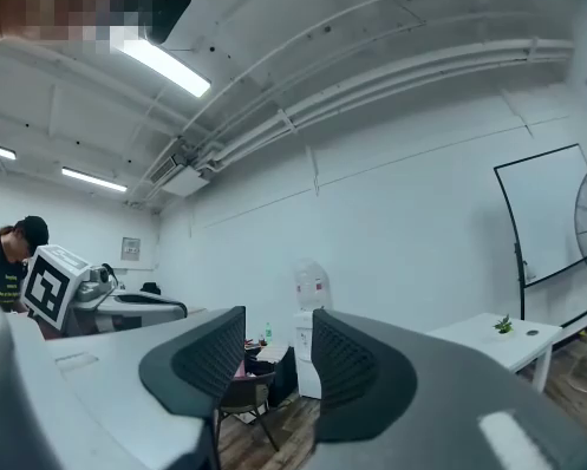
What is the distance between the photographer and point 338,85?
1276 mm

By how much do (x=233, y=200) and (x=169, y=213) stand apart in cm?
243.0

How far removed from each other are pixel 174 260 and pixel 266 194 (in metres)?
2.662

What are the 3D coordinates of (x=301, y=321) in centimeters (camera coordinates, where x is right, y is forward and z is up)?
(7.9, 150.8, -77.0)

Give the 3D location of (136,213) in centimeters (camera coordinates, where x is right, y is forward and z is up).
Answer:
(-391.7, 351.8, 50.6)

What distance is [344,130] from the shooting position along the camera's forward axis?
1857 millimetres

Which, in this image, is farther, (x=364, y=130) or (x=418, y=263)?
(x=364, y=130)

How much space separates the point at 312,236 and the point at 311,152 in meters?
1.016

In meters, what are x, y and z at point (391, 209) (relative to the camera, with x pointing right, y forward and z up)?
(0.900, 1.527, 0.224)

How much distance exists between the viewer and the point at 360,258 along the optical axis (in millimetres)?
1618

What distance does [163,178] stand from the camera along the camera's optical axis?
2514mm

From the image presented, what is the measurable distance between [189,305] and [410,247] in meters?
3.440

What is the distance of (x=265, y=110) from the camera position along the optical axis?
2177 millimetres

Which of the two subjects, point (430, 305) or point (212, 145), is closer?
point (430, 305)

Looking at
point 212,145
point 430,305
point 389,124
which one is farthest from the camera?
point 212,145

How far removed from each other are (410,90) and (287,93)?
1.563 metres

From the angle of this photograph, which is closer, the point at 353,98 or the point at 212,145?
the point at 353,98

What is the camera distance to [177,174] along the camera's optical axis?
2.391 metres

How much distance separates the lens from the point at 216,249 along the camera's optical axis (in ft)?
8.673

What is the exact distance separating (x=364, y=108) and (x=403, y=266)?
1793mm

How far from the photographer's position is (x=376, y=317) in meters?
1.473

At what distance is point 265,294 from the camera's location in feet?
6.837

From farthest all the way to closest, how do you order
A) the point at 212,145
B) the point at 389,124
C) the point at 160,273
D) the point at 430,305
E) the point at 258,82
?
the point at 160,273 → the point at 212,145 → the point at 258,82 → the point at 389,124 → the point at 430,305
